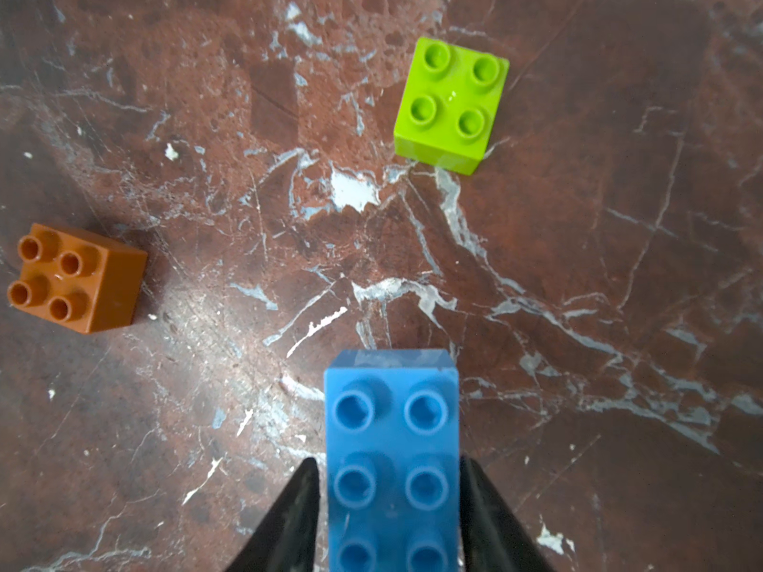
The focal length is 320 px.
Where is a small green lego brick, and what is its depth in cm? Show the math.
Position in the image: (456, 80)
Edge pixels: (403, 93), (493, 119)
Apparent size = sqrt((493 - 403)^2 + (119 - 93)^2) = 94 px
Actual size ≈ 3.2 cm
Distance from the camera = focal length * actual size / apparent size = 320 * 3.2 / 94 = 10.9 cm
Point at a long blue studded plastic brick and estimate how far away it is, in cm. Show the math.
Position in the image: (389, 390)
Edge pixels: (327, 461), (459, 460)
Apparent size = sqrt((459 - 327)^2 + (461 - 460)^2) = 132 px
Actual size ≈ 3.2 cm
Distance from the camera = focal length * actual size / apparent size = 320 * 3.2 / 132 = 7.8 cm
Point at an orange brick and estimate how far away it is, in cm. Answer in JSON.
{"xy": [80, 279], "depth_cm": 12.1}
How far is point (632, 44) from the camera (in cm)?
12.2
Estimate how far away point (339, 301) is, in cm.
13.4
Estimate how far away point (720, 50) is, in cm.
12.0
